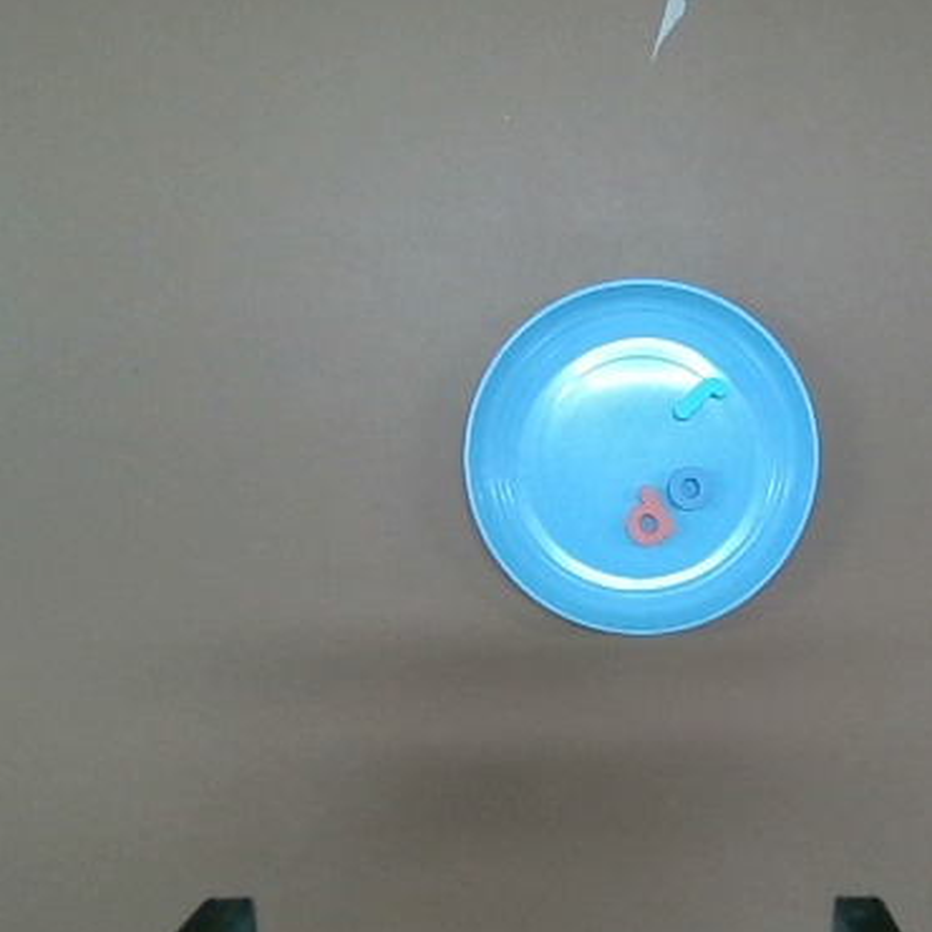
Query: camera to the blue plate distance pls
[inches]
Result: 22.2
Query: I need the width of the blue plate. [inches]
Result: 7.8
